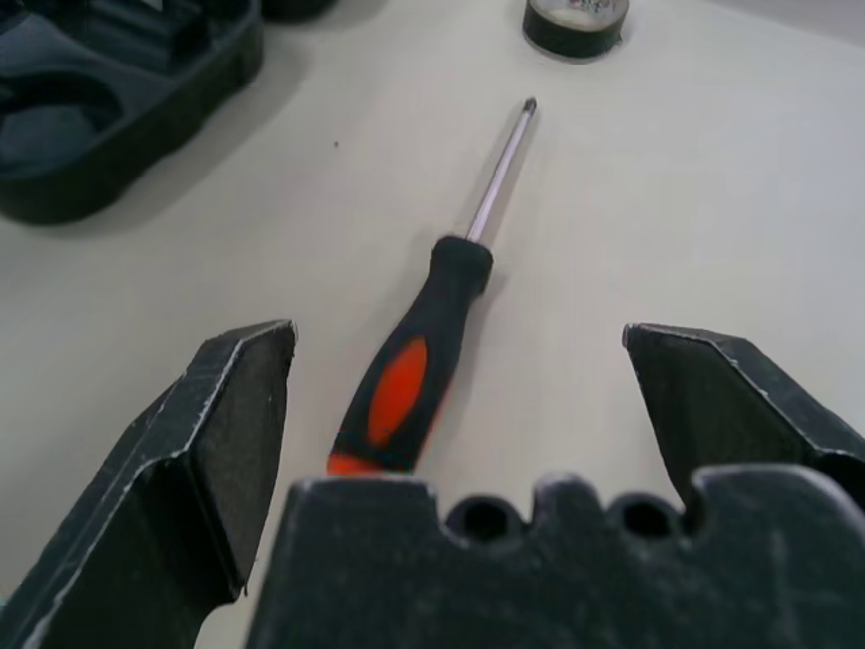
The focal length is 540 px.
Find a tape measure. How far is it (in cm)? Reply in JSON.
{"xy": [569, 27], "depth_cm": 25.9}
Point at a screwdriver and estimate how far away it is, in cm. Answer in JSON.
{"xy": [388, 419], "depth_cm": 14.4}
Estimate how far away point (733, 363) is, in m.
0.07
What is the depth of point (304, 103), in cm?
23.5
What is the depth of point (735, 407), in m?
0.07
